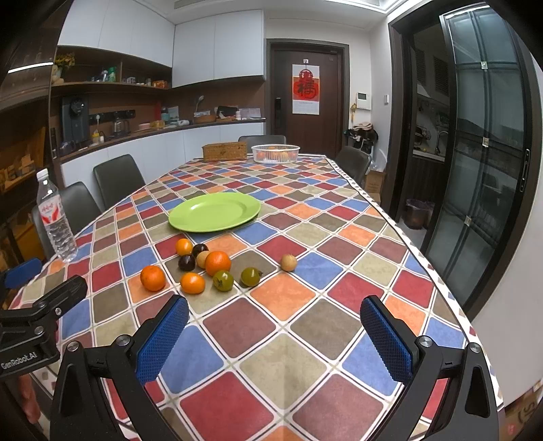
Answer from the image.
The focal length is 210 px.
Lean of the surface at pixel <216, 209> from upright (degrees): 88
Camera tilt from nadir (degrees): 63
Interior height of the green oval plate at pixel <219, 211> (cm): 1.5
